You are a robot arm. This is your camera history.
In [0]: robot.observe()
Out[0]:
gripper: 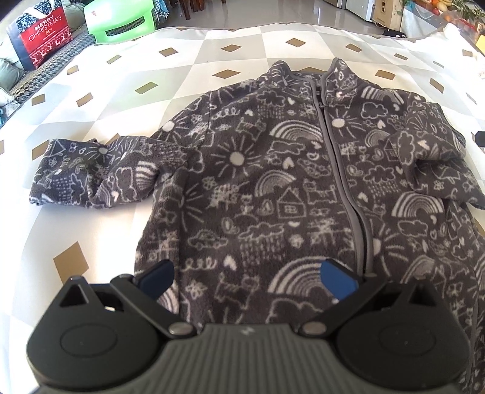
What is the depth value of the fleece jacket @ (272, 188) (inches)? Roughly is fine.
9 in
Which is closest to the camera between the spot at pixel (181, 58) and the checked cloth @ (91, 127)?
the checked cloth @ (91, 127)
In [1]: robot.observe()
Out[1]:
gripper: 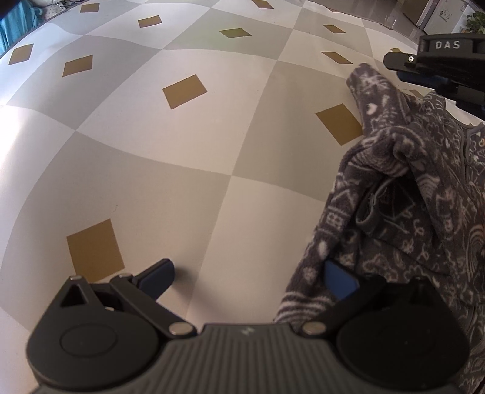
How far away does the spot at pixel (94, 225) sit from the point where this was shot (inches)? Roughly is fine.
6 in
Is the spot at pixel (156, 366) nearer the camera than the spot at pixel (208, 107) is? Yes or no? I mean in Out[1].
yes
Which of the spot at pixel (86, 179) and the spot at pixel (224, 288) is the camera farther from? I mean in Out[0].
the spot at pixel (86, 179)
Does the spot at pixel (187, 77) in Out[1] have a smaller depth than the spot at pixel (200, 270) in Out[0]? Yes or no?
no
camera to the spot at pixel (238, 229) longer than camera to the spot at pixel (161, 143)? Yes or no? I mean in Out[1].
no
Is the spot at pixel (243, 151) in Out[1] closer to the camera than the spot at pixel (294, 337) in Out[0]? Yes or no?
no
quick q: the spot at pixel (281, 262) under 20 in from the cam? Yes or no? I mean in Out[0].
yes
